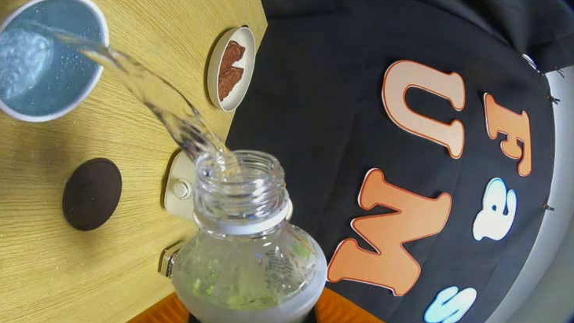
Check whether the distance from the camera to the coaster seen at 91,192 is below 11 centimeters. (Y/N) N
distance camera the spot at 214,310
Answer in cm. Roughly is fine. 8 centimeters
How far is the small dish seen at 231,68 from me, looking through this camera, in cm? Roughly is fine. 52 centimeters
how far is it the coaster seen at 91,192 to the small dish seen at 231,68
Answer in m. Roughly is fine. 0.40 meters
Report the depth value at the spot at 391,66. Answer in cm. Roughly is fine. 72 centimeters
